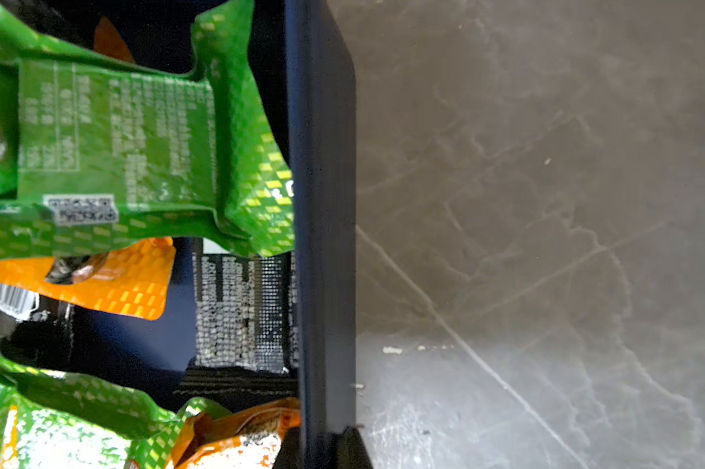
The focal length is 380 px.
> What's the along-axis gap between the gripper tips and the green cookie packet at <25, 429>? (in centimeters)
2.5
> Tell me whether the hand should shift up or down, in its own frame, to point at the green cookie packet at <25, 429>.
down
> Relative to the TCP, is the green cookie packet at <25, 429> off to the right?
No.
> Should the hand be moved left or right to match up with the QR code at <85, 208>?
left
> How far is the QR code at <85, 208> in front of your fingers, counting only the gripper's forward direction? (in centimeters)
2.3
